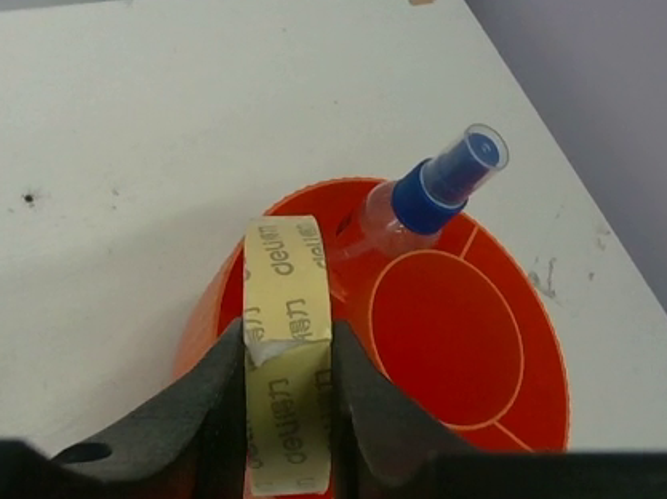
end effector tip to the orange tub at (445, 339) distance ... 0.101 m
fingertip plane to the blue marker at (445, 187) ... 0.073 m
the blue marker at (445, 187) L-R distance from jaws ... Right 0.050 m
